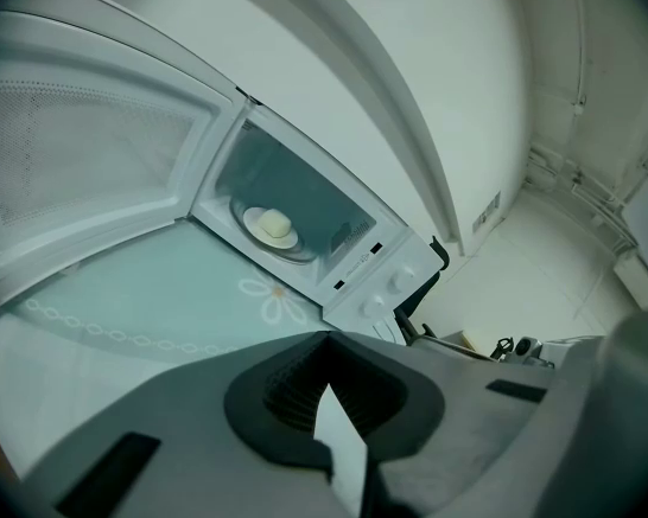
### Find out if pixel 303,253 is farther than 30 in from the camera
no

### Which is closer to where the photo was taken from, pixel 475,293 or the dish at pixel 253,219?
the dish at pixel 253,219

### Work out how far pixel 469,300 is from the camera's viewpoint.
83 in

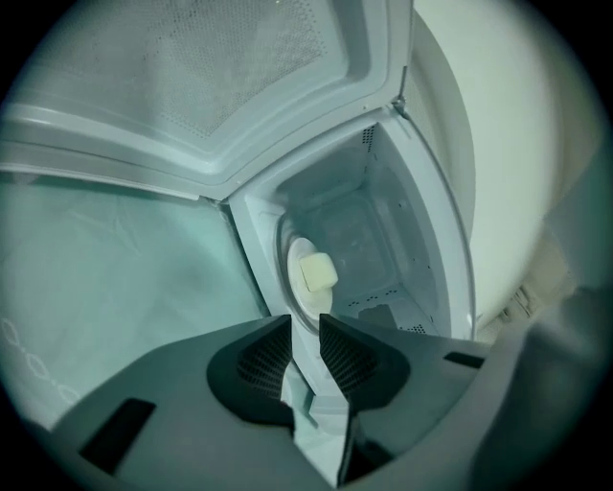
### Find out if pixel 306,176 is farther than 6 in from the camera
yes

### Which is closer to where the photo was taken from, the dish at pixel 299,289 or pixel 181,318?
pixel 181,318

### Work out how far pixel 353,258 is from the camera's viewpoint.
16 in

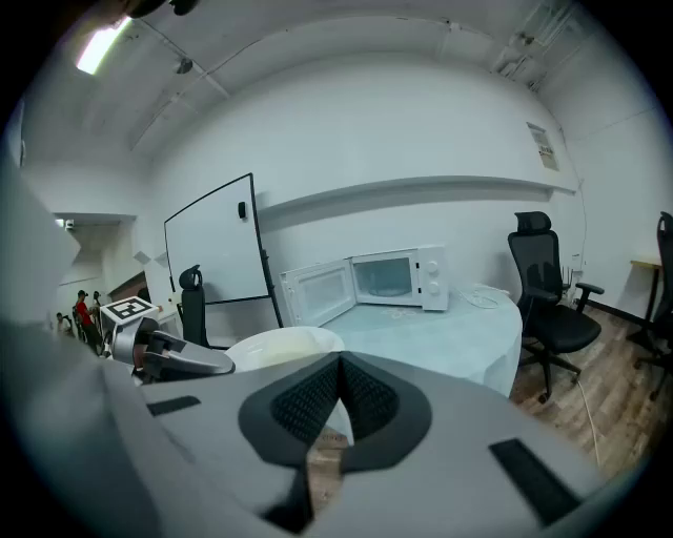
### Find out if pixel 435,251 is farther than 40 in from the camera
no

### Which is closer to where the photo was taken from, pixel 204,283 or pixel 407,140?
pixel 407,140

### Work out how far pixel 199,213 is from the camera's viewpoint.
42 in

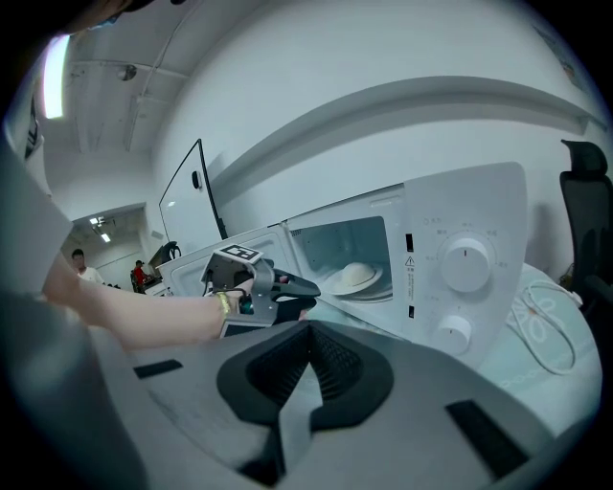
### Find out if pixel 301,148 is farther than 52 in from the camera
no

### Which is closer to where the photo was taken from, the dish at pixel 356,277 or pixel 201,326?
pixel 201,326

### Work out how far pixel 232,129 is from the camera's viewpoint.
29 in

